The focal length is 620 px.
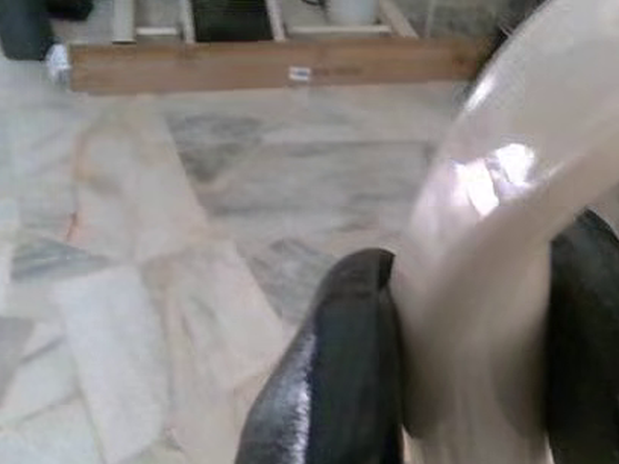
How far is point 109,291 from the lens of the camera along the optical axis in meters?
1.06

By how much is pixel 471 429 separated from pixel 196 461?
83.1 cm

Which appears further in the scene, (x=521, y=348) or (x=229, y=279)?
(x=229, y=279)

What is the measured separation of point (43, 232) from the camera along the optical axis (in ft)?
3.81

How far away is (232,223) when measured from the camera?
1.20 meters

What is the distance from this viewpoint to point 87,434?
873 mm

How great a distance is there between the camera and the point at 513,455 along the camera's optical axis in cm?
8.5

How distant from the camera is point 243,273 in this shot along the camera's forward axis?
1100mm

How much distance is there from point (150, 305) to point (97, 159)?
43.0 centimetres

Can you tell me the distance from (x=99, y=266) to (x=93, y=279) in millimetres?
33

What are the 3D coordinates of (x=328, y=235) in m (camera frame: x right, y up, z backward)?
(0.039, -0.008, -1.180)

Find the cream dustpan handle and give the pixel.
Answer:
(531,188)

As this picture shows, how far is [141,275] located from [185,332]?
0.509 feet

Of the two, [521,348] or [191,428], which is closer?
[521,348]

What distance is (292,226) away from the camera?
119.5 cm

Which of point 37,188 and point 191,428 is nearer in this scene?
point 191,428

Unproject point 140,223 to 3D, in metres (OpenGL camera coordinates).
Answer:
(-0.313, 0.014, -1.188)

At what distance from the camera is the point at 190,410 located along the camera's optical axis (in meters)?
0.90
